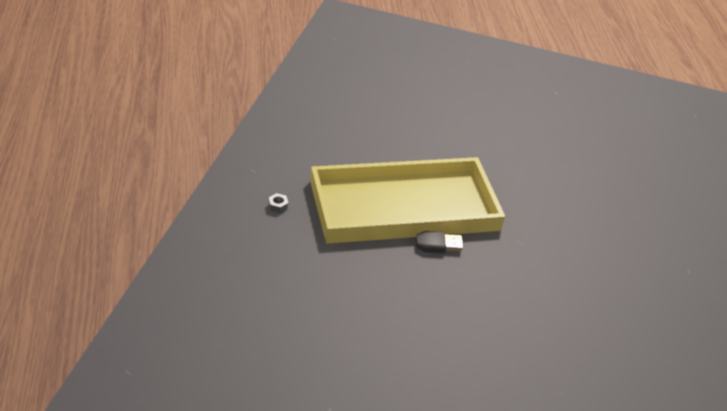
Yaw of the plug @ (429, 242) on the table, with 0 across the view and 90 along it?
1 degree.
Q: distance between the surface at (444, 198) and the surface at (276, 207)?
12.9 centimeters.
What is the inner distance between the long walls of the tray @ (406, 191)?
6.2 centimeters.
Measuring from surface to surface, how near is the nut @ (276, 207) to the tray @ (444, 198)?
2.2 centimeters.
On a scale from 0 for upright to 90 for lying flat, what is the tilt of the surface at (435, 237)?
90 degrees.
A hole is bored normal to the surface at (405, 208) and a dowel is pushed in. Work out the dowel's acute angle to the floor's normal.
0 degrees.
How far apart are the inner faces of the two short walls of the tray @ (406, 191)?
12.6 centimeters.
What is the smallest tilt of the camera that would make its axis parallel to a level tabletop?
41 degrees.
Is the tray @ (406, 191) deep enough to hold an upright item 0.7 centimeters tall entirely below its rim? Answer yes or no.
Yes.
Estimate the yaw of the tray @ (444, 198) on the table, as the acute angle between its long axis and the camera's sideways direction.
12 degrees.
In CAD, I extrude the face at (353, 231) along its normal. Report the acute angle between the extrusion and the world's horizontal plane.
1 degree.
